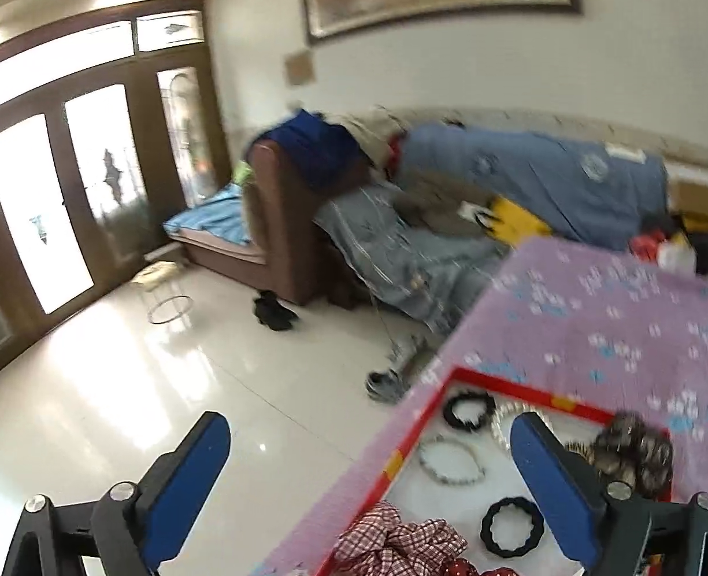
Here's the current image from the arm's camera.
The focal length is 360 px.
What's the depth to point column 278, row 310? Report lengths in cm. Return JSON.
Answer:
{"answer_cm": 186.8}
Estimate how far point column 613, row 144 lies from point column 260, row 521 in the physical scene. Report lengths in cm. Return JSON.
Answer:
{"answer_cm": 221.7}
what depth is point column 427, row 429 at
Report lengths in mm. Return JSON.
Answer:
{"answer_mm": 320}
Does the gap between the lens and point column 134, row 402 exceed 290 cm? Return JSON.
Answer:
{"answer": false}
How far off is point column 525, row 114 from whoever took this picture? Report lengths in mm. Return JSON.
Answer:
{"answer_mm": 1597}
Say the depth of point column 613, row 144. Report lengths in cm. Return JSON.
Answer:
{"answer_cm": 132.2}
